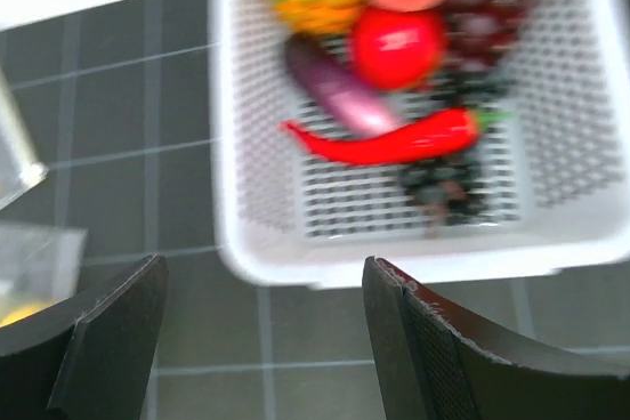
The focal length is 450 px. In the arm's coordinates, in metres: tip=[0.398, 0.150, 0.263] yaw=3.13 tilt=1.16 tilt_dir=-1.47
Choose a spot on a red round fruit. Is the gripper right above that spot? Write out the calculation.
Red round fruit: at (397, 47)
Spot straight below the gripper: (340, 311)
Gap right in the picture ~ 0.059 m
Gap up in the picture ~ 0.193 m
Picture right, in the arm's axes = (cos(yaw), sin(yaw)) = (cos(3.13), sin(3.13)) = (-1.000, 0.012)
Picture up, in the arm's axes = (-sin(yaw), cos(yaw)) = (-0.012, -1.000)
Move = gap right * picture right + gap up * picture up = 0.059 * (-1.000, 0.012) + 0.193 * (-0.012, -1.000) = (-0.061, -0.192) m
New position = tip + move = (0.398, 0.150) + (-0.061, -0.192) = (0.337, -0.042) m
Length of the move = sqrt((-0.061)**2 + (-0.192)**2) = 0.201 m
Lined up (within 0.02 m)? 0.201 >= 0.02, so no
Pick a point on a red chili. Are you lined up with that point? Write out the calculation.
Red chili: at (447, 130)
Spot straight below the gripper: (340, 311)
Gap right in the picture ~ 0.089 m
Gap up in the picture ~ 0.121 m
Picture right, in the arm's axes = (cos(yaw), sin(yaw)) = (cos(3.13), sin(3.13)) = (-1.000, 0.012)
Picture up, in the arm's axes = (-sin(yaw), cos(yaw)) = (-0.012, -1.000)
Move = gap right * picture right + gap up * picture up = 0.089 * (-1.000, 0.012) + 0.121 * (-0.012, -1.000) = (-0.090, -0.120) m
New position = tip + move = (0.398, 0.150) + (-0.090, -0.120) = (0.308, 0.030) m
Length of the move = sqrt((-0.090)**2 + (-0.120)**2) = 0.150 m
Lined up (within 0.02 m)? 0.150 >= 0.02, so no
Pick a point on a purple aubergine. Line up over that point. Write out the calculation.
Purple aubergine: at (349, 101)
Spot straight below the gripper: (340, 311)
Gap right in the picture ~ 0.019 m
Gap up in the picture ~ 0.167 m
Picture right, in the arm's axes = (cos(yaw), sin(yaw)) = (cos(3.13), sin(3.13)) = (-1.000, 0.012)
Picture up, in the arm's axes = (-sin(yaw), cos(yaw)) = (-0.012, -1.000)
Move = gap right * picture right + gap up * picture up = 0.019 * (-1.000, 0.012) + 0.167 * (-0.012, -1.000) = (-0.021, -0.167) m
New position = tip + move = (0.398, 0.150) + (-0.021, -0.167) = (0.377, -0.017) m
Length of the move = sqrt((-0.021)**2 + (-0.167)**2) = 0.168 m
Lined up before the move (within 0.02 m)? 0.168 >= 0.02, so no
